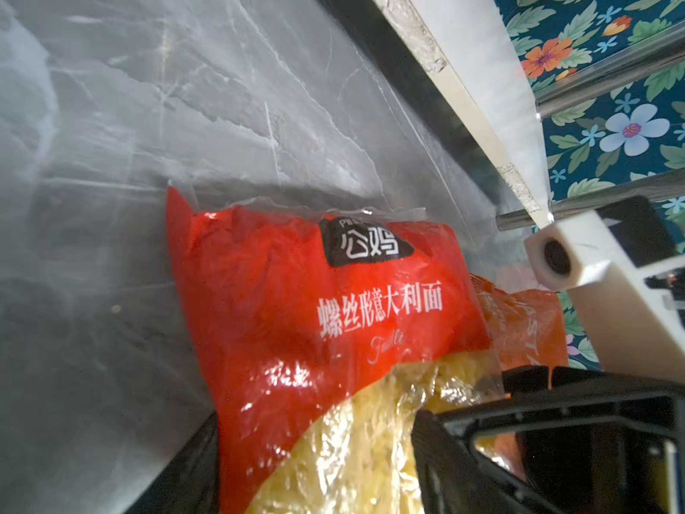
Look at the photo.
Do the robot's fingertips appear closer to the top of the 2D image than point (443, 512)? yes
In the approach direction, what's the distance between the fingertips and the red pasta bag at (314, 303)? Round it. 3 centimetres
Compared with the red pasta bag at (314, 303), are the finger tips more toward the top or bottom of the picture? bottom
